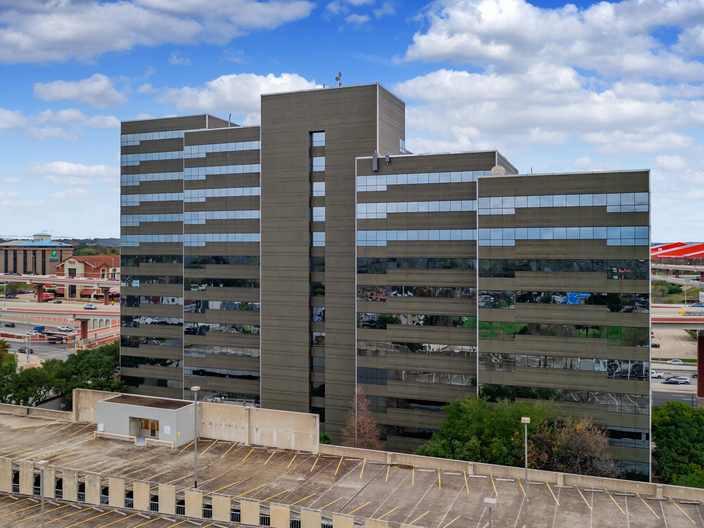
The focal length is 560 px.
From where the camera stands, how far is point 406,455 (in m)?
47.1

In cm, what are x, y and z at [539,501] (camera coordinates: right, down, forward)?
(1331, 1683, 3980)

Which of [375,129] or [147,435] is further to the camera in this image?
[375,129]

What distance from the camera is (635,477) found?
54.0 m

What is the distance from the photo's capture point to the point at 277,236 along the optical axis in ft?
238

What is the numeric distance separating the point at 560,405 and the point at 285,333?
110 ft

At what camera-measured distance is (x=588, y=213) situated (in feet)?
186

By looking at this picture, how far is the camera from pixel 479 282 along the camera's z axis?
60.0 meters

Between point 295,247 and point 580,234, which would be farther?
point 295,247

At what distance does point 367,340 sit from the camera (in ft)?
213

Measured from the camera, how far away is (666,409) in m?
60.4

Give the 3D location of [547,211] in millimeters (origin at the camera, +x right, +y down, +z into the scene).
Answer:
(20166, -5379, 57891)

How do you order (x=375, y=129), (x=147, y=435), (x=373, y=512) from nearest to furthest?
1. (x=373, y=512)
2. (x=147, y=435)
3. (x=375, y=129)

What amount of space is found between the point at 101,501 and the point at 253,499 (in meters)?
13.6

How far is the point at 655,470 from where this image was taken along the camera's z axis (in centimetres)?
5798

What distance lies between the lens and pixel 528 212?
192 feet

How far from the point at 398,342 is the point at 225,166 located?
3424 cm

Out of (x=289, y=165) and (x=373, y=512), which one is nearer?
(x=373, y=512)

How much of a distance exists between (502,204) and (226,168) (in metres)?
38.1

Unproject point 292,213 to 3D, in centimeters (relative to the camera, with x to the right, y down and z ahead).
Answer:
(-753, -638, 7157)

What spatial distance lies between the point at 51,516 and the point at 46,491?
14.3ft

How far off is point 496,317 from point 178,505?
35.2m

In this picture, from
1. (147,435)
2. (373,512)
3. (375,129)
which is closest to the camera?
(373,512)
